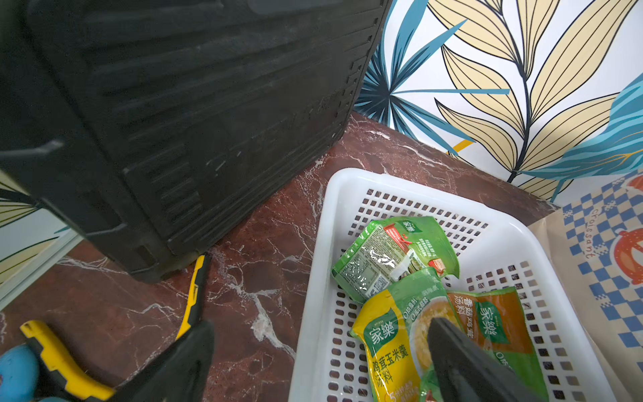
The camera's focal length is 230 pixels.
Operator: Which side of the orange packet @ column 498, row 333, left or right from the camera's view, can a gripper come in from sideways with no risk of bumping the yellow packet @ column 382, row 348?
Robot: right
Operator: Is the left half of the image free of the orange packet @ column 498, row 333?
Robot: yes
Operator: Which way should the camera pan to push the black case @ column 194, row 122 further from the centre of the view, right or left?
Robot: right
